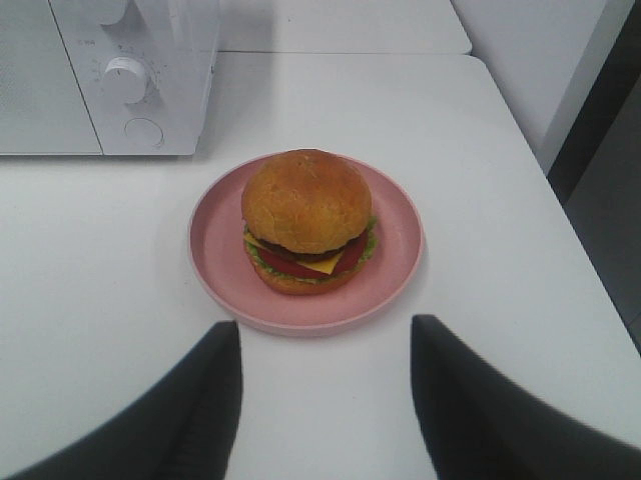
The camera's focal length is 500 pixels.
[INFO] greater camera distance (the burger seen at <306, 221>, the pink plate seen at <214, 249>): The pink plate.
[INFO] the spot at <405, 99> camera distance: 632 mm.
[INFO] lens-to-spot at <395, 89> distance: 647 mm.
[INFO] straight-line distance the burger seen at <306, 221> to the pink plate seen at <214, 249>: 115 mm.
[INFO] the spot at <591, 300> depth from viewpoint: 433 mm.
